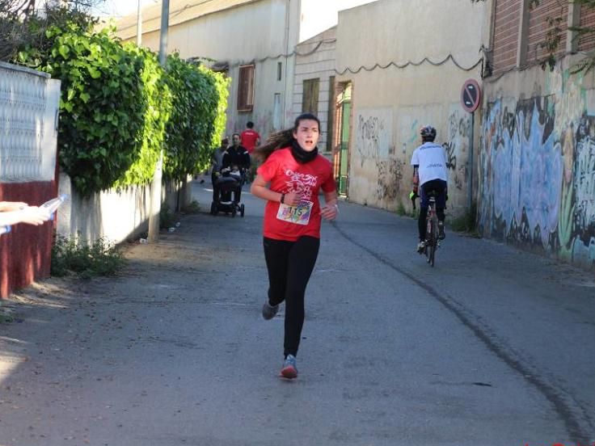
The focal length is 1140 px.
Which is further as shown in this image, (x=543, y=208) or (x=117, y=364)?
(x=543, y=208)

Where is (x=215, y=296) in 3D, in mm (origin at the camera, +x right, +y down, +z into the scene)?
(-835, 753, 11674)

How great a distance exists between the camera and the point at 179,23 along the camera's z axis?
53031 millimetres

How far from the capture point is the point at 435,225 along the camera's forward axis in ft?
49.6

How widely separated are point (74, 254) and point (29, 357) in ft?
15.8

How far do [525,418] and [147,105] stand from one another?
8366 millimetres

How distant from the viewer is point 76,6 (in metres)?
14.4

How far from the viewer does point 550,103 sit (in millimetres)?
18200

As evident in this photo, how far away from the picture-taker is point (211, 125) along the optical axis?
23388mm

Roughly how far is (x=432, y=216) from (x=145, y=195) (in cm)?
543

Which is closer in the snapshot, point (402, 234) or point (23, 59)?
point (23, 59)

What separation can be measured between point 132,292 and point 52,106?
213 cm

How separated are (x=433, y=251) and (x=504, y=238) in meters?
5.62

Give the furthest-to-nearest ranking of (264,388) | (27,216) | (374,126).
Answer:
(374,126)
(264,388)
(27,216)

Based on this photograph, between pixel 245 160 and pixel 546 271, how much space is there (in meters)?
9.75

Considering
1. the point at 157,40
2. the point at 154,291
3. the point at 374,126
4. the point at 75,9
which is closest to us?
the point at 154,291

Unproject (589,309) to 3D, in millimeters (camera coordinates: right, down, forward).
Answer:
(3048, 898, 11906)

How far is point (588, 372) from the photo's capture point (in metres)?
8.25

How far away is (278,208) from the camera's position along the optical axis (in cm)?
787

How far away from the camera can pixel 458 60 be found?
25851mm

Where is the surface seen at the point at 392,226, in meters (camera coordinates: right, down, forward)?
(1.95, 0.07, 23.42)

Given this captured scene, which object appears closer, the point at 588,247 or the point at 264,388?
the point at 264,388

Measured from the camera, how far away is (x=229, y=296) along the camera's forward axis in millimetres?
11782
